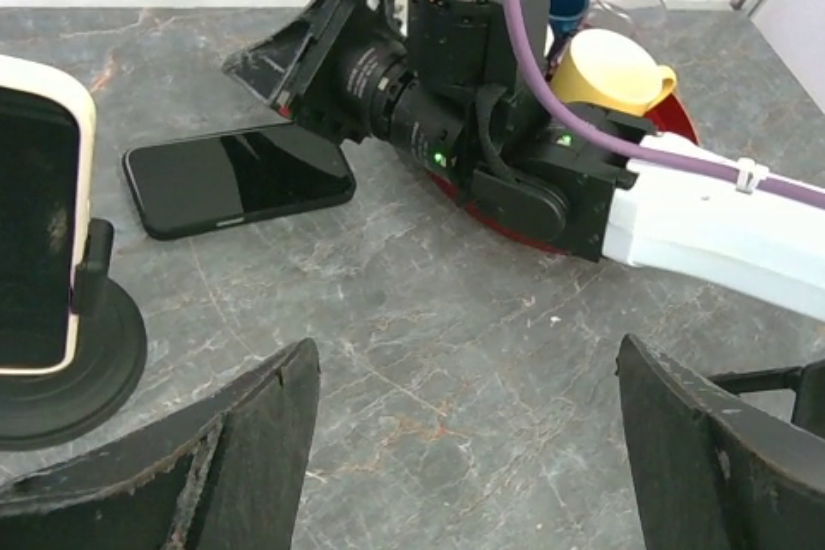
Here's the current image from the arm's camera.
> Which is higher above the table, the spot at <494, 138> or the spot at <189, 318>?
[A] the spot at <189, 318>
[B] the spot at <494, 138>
B
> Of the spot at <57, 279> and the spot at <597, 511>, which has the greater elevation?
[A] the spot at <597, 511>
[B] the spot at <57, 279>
B
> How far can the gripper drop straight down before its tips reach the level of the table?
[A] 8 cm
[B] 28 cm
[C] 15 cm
B
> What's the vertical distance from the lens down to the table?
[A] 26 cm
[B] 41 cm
B
